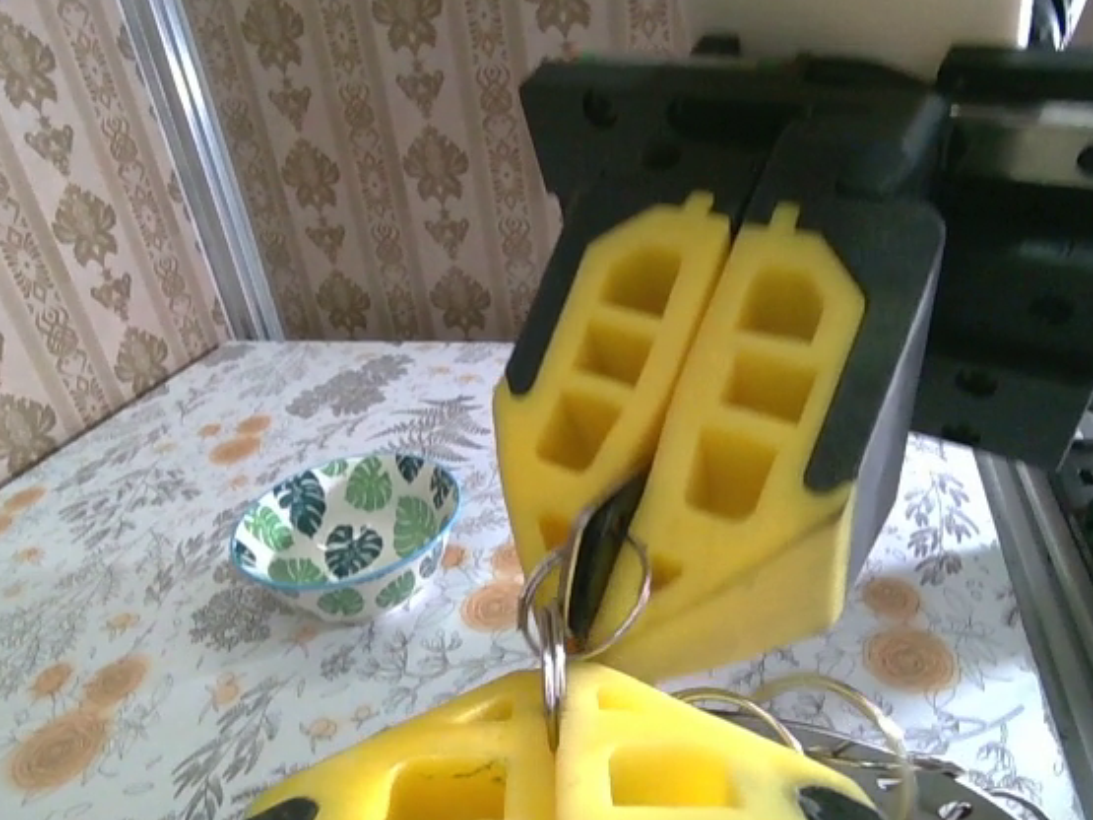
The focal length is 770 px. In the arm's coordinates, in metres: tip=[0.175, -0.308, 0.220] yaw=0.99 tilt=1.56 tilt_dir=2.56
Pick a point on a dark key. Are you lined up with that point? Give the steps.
Dark key: at (595, 548)
Going straight down, the gripper lands: below the picture
Gap right in the picture ≈ 0.007 m
Gap up in the picture ≈ 0.013 m
Picture right, in the arm's axes = (cos(yaw), sin(yaw)) = (cos(0.99), sin(0.99)) = (0.549, 0.836)
Picture up, in the arm's axes = (-sin(yaw), cos(yaw)) = (-0.836, 0.549)
Move = gap right · picture right + gap up · picture up = 0.007 · (0.549, 0.836) + 0.013 · (-0.836, 0.549) = (-0.007, 0.013) m
New position = tip + move = (0.175, -0.308) + (-0.007, 0.013) = (0.168, -0.295) m
Distance to move = √((-0.007)² + 0.013²) = 0.015 m
Lined up (within 0.02 m)? 0.015 < 0.02, so yes
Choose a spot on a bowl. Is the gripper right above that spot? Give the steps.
Bowl: at (349, 527)
Going straight down, the gripper lands: below the picture
Gap right in the picture ≈ -0.146 m
Gap up in the picture ≈ 0.317 m
Picture right, in the arm's axes = (cos(yaw), sin(yaw)) = (cos(0.99), sin(0.99)) = (0.549, 0.836)
Picture up, in the arm's axes = (-sin(yaw), cos(yaw)) = (-0.836, 0.549)
Move = gap right · picture right + gap up · picture up = -0.146 · (0.549, 0.836) + 0.317 · (-0.836, 0.549) = (-0.345, 0.052) m
New position = tip + move = (0.175, -0.308) + (-0.345, 0.052) = (-0.170, -0.256) m
Distance to move = √((-0.345)² + 0.052²) = 0.349 m
Lined up (within 0.02 m)? 0.349 ≥ 0.02, so no
